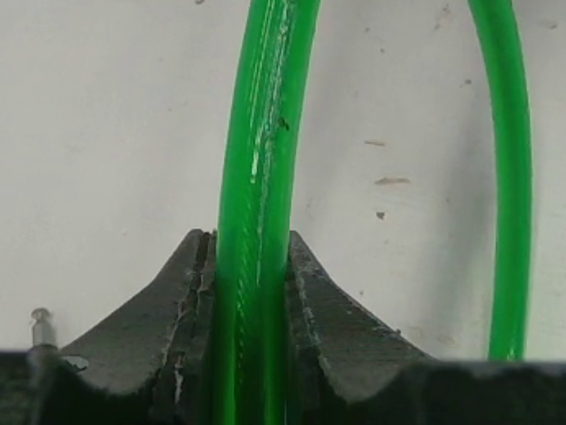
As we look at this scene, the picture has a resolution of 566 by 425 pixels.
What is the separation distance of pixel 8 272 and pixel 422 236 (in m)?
0.250

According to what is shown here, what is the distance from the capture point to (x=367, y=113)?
0.309 metres

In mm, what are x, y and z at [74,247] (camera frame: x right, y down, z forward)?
(-120, 20, 365)

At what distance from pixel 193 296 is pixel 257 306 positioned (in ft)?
0.040

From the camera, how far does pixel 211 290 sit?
10.7cm

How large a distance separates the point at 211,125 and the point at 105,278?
0.334 feet

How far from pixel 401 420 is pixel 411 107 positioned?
0.901ft

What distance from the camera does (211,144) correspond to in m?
0.345

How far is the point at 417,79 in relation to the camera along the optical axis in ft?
0.993

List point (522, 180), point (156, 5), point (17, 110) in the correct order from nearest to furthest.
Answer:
point (522, 180)
point (156, 5)
point (17, 110)

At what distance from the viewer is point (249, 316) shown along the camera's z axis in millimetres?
108

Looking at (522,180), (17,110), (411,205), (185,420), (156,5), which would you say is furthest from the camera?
(17,110)

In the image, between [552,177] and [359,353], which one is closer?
[359,353]

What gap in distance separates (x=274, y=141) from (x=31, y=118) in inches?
14.19

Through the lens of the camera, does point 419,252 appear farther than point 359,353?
Yes

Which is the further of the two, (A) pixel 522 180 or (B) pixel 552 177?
(B) pixel 552 177

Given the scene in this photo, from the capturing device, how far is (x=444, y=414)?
33 millimetres

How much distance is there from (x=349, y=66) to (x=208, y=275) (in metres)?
0.232

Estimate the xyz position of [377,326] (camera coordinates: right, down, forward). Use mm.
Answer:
(13, 16, 93)

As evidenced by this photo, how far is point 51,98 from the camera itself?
421mm

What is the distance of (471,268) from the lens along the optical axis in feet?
0.866

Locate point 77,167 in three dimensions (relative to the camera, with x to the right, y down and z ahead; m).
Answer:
(-0.126, -0.028, 0.387)

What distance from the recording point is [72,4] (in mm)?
446
